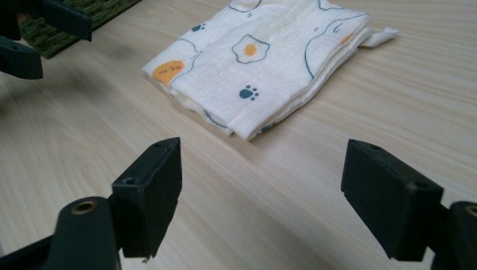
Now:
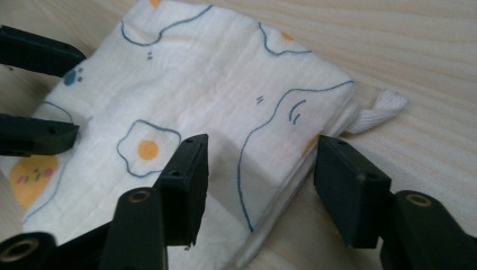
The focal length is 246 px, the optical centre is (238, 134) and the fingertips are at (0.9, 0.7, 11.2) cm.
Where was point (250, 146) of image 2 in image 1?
[312, 43]
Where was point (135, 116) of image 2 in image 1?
[245, 33]
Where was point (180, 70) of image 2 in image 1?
[272, 14]
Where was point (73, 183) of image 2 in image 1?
[202, 65]
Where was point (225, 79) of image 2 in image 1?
[296, 22]
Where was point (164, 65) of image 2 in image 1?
[262, 14]
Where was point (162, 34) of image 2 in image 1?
[261, 2]
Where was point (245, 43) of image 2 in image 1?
[308, 5]
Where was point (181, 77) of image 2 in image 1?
[273, 17]
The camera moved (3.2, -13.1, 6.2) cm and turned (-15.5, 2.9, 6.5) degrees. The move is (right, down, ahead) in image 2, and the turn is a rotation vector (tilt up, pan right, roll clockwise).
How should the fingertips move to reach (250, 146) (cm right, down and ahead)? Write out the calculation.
Same point in image 1: (312, 43)
Lens distortion: small
With the camera's turn undone = (312, 43) rotated by (15.5, -2.9, -6.5) degrees = (293, -50)
Shift in y = -50 − 146 = -196 px
Pixels from centre = -50 − 134 = -184 px
Depth = (focal length × move down − pixels from centre × move ahead) / shift = (246 × (-13.1) − (-184) × 6.2) / (-196) = (-3222.6 − (-1140.8)) / (-196) = -2081.8 / (-196) = 10.6 cm
Right of the camera = (x − centre x) × depth / focal length = (250 − 238) × 10.6 / 246 = 0.5 cm
Down from the camera = (y − centre y) × depth / focal length = (146 − 134) × 10.6 / 246 = 0.5 cm
Offset = (right, down, depth) − fingertips = (0.5, 0.5, 10.6) − (0.9, 0.7, 11.2) = (-0.4, -0.2, -0.6) cm
Between the fingers? yes
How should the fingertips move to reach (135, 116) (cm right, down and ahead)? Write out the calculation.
Same point in image 1: (245, 33)
Lens distortion: small
With the camera's turn undone = (245, 33) rotated by (15.5, -2.9, -6.5) degrees = (215, -56)
Shift in y = -56 − 116 = -172 px
Pixels from centre = -56 − 134 = -190 px
Depth = (focal length × move down − pixels from centre × move ahead) / shift = (246 × (-13.1) − (-190) × 6.2) / (-172) = (-3222.6 − (-1178)) / (-172) = -2044.6 / (-172) = 11.9 cm
Right of the camera = (x − centre x) × depth / focal length = (135 − 238) × 11.9 / 246 = -5.0 cm
Down from the camera = (y − centre y) × depth / focal length = (116 − 134) × 11.9 / 246 = -0.9 cm
Offset = (right, down, depth) − fingertips = (-5.0, -0.9, 11.9) − (0.9, 0.7, 11.2) = (-5.9, -1.6, 0.7) cm
Between the fingers? no
